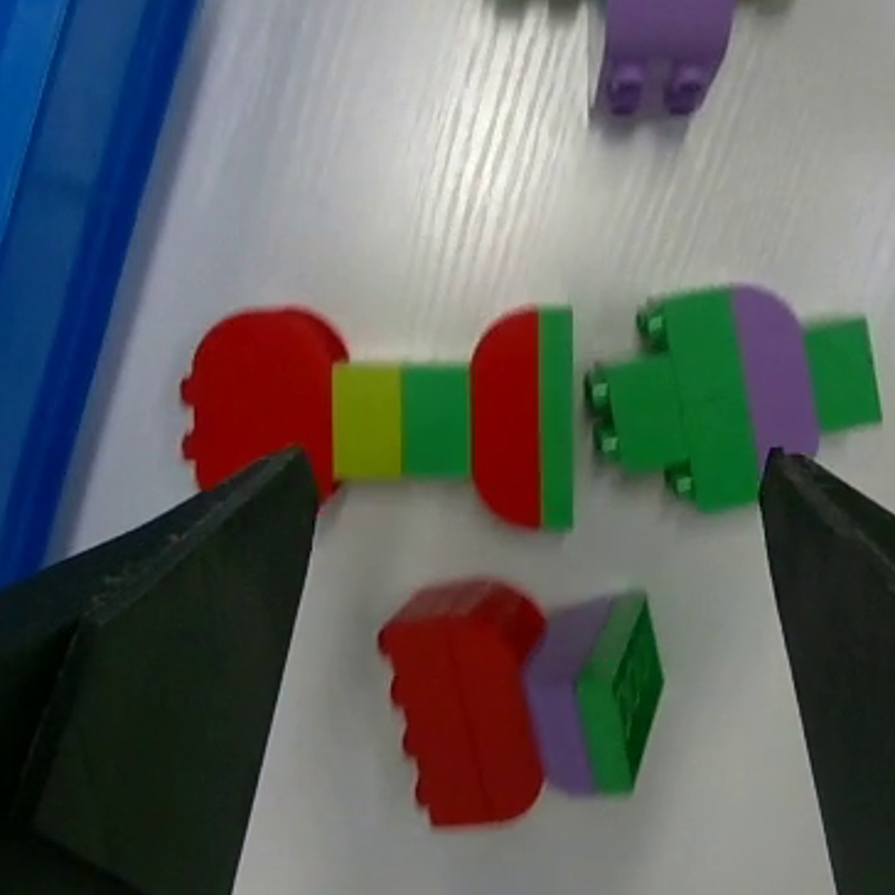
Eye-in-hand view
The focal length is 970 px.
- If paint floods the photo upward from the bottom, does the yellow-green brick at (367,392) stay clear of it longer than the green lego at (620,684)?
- Yes.
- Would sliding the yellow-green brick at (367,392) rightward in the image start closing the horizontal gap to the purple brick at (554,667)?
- Yes.
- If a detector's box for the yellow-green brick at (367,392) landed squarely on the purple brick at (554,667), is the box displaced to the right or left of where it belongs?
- Right.
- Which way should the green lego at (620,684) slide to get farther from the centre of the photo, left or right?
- Right.
